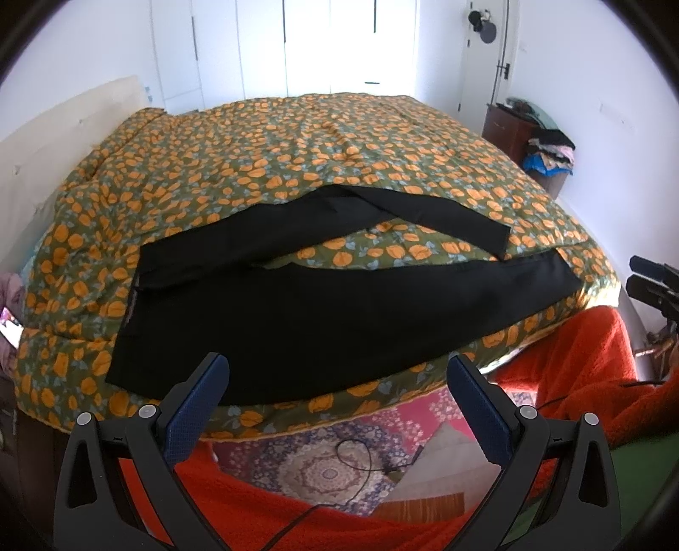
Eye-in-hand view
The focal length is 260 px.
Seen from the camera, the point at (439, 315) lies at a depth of 0.38m.
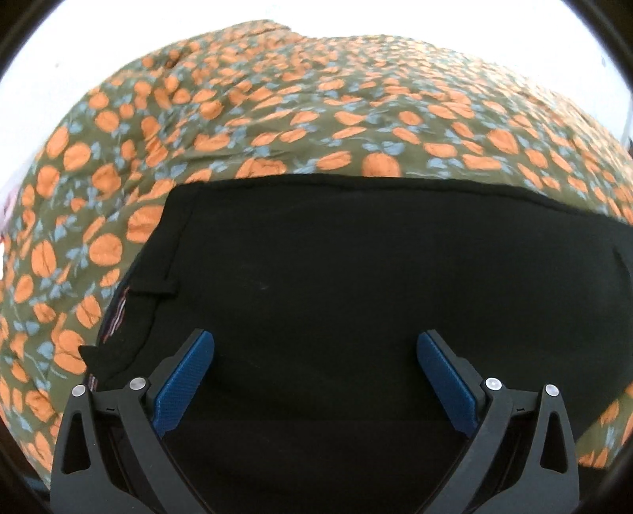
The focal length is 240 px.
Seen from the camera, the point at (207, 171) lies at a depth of 0.22m.
